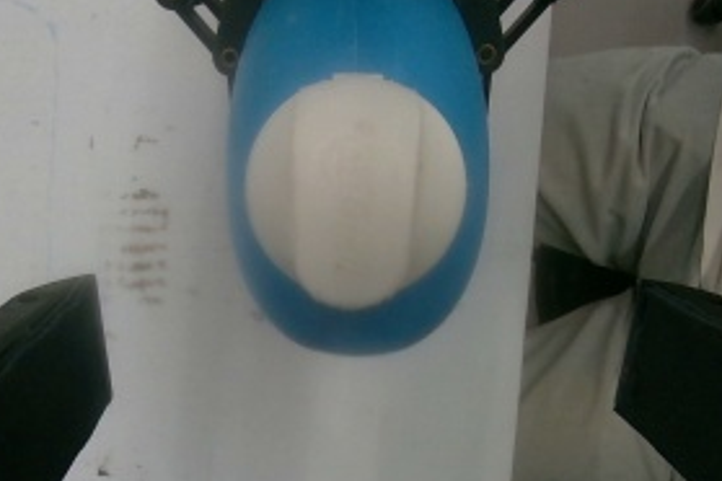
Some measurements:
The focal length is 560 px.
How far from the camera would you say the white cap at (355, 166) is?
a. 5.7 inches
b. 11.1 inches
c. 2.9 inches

c.

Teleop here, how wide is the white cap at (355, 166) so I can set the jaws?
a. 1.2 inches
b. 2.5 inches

a.

